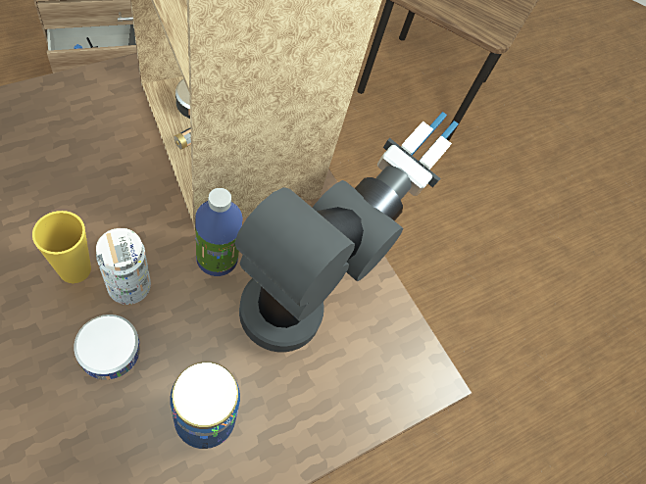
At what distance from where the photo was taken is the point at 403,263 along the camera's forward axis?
6.344 feet

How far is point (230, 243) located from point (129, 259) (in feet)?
0.464

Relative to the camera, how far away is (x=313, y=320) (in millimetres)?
845

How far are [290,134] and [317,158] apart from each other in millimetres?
92

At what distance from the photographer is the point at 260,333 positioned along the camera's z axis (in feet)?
2.694

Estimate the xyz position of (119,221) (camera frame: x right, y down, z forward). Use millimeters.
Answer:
(-324, -32, 905)

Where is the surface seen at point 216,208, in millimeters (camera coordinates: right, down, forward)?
(-140, -44, 754)

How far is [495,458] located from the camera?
167.4 centimetres

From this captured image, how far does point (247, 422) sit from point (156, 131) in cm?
52.5

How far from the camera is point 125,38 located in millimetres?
2044

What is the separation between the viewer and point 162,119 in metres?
1.008

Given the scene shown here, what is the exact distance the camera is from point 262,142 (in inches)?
31.12

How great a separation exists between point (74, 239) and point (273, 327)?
31.6cm

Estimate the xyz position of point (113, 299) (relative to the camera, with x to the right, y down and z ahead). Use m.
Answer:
(-0.308, 0.084, 0.834)

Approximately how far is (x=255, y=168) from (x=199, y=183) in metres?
0.084

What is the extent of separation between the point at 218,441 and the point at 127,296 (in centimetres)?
24.0

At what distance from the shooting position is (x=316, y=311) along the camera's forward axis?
854 millimetres

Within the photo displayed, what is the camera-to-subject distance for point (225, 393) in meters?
0.678
